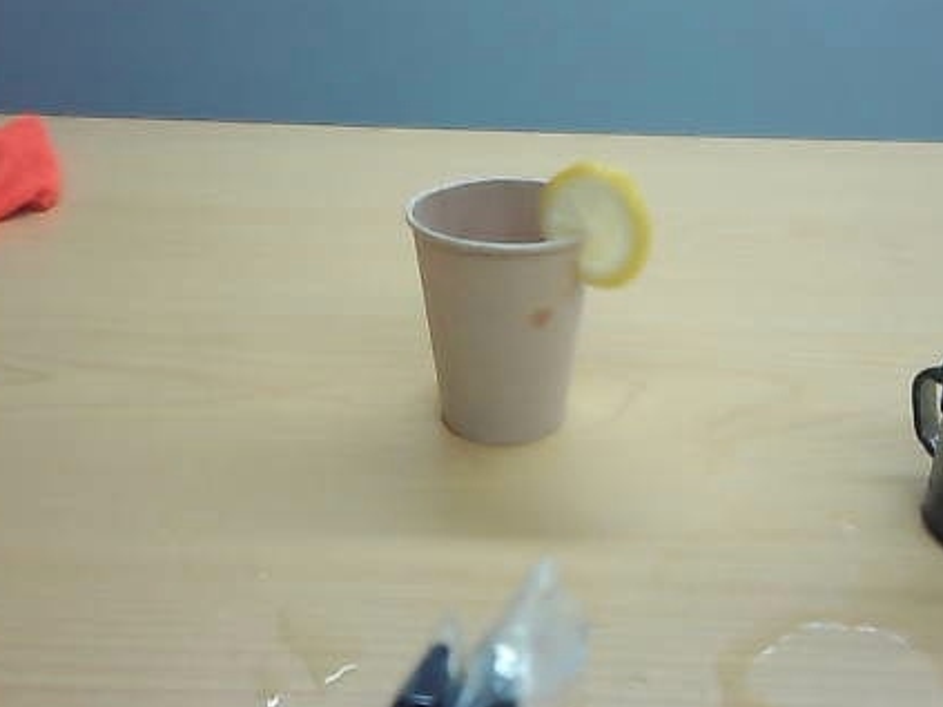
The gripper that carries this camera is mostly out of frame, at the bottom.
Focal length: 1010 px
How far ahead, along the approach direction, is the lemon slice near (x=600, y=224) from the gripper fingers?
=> Approx. 26.5 centimeters.
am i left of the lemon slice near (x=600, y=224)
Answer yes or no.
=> Yes.
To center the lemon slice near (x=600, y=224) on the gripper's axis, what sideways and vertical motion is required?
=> Right by 2.2 centimeters, down by 7.9 centimeters.
